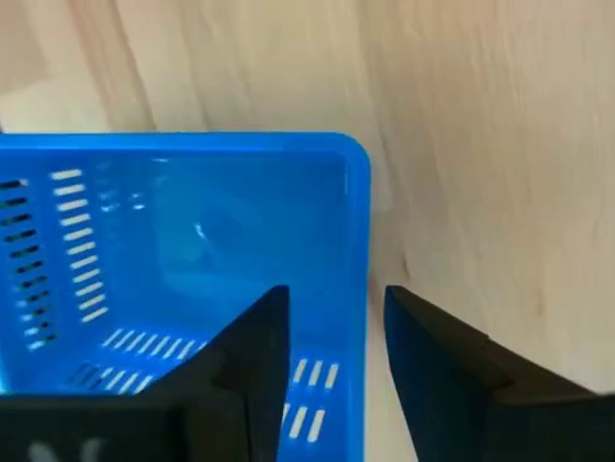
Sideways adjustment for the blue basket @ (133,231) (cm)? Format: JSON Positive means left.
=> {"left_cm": 8.9}
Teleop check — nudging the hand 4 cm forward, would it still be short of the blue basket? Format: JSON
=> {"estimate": true}
